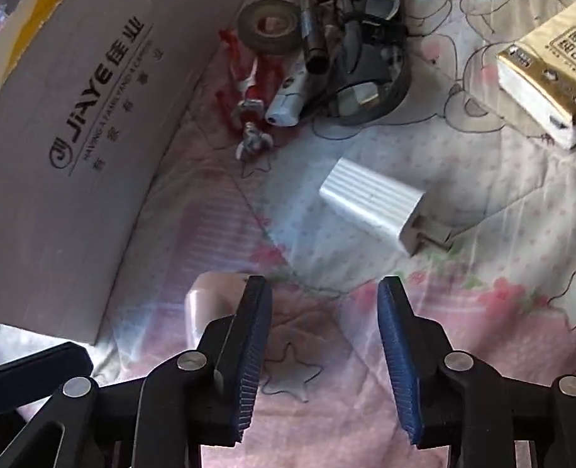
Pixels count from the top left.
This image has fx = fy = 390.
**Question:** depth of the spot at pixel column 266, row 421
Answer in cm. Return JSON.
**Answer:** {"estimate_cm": 17.0}

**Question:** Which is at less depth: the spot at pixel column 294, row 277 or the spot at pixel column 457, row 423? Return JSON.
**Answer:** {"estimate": "spot at pixel column 457, row 423"}

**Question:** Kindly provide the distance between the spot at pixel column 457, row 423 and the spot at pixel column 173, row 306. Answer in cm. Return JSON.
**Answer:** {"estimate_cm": 17.7}

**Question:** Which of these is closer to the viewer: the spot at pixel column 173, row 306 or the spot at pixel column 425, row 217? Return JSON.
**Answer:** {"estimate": "spot at pixel column 425, row 217"}

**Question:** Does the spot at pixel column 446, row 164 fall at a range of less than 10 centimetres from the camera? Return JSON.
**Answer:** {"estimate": false}

